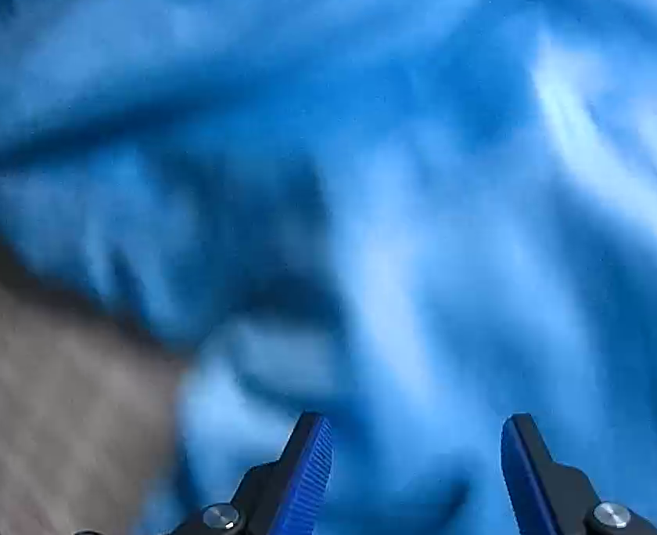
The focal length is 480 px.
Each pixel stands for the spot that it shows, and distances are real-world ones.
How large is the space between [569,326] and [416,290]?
0.069m

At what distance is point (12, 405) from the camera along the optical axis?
31.4 cm

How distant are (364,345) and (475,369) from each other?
1.85 inches

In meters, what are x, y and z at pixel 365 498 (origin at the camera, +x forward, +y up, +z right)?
(0.182, -0.095, 0.013)

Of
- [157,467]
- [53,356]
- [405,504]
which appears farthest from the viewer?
[53,356]

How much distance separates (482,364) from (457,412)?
0.074 ft

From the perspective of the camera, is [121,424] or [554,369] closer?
[554,369]

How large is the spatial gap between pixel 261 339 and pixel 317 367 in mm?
32

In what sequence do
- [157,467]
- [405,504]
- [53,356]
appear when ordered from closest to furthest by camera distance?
1. [405,504]
2. [157,467]
3. [53,356]

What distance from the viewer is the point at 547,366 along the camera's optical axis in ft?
0.596

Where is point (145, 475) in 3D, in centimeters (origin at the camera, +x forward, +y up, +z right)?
(24.6, -11.6, -11.0)

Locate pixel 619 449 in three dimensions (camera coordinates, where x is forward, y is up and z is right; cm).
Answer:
(16.4, -7.6, 12.0)

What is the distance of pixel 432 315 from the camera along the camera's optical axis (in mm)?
200

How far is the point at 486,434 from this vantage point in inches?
7.03

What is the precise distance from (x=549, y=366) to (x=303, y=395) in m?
0.105

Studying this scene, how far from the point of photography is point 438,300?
20.2 cm

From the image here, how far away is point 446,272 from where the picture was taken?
0.206 m

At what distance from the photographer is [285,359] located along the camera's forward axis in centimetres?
20.9

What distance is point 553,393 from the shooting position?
17.8cm

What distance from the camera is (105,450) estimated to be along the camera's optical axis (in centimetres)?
26.4

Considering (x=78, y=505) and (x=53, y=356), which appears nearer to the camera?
(x=78, y=505)

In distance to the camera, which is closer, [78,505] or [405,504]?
[405,504]
